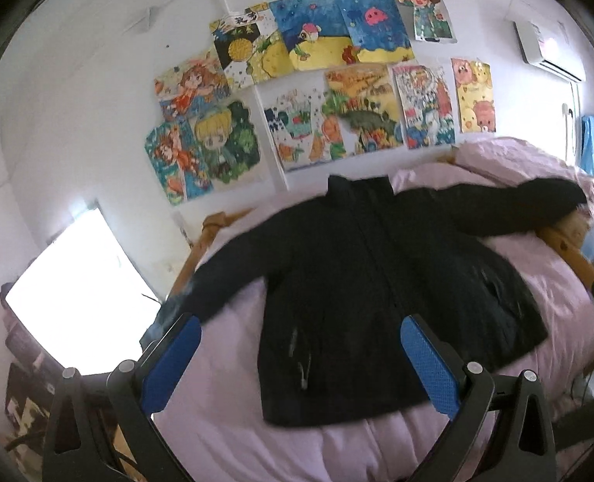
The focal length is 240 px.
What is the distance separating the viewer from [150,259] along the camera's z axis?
1100 millimetres

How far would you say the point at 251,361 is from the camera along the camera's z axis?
0.327m

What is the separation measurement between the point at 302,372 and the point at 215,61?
0.964 m

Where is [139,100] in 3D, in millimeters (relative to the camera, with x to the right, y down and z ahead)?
(-649, -583, 695)

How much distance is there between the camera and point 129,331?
3.592 feet

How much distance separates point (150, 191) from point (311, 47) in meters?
0.891

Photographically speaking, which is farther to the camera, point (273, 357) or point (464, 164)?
point (464, 164)

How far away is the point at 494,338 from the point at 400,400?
0.514ft

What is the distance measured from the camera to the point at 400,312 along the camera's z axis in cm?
32.5

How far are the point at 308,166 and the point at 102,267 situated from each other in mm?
1217

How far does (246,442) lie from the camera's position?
230mm

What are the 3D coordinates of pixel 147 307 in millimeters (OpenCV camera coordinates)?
(-965, 419, 1282)

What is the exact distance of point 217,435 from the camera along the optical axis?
0.775 feet

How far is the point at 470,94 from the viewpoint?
72.1 cm

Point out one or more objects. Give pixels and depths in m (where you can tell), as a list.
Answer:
- pink quilt [228, 411]: 0.262 m
- black jacket [375, 279]: 0.440 m
- pink pillow [511, 159]
- bright window [77, 295]

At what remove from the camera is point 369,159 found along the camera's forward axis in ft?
2.959

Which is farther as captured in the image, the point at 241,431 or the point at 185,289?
the point at 185,289

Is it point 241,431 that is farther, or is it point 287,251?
point 287,251
